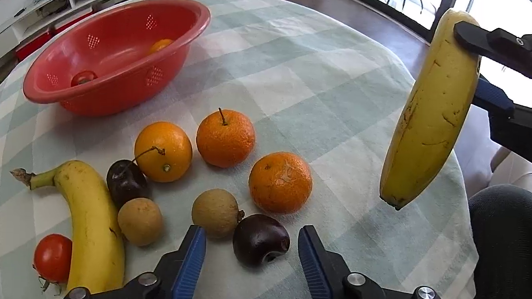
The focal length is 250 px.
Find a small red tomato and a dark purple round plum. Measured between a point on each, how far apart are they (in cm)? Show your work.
Small red tomato: pixel (52, 258), depth ≈ 10.4 cm
Dark purple round plum: pixel (261, 239), depth ≈ 12.4 cm
Difference across the image ≈ 12.5 cm
Depth difference = 12.4 - 10.4 = 2.0 cm
Straight-line distance = √(difference across the image² + depth difference²) = √(12.5² + 2.0²) = 12.7 cm
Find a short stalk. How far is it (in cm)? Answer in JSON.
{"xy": [223, 118], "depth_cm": 15.5}
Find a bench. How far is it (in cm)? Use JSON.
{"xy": [338, 82], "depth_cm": 22.6}
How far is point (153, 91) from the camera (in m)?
0.193
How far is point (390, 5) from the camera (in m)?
1.654
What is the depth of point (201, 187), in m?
0.162
